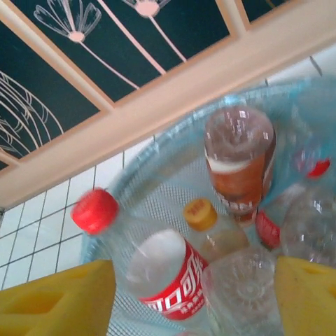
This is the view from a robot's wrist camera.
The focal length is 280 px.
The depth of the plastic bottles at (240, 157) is 7.7 in.
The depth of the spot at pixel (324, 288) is 2.6 in.
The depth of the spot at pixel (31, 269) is 28.3 in.
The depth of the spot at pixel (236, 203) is 9.5 in.
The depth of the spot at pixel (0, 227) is 35.8 in.
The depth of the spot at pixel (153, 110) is 27.8 in.
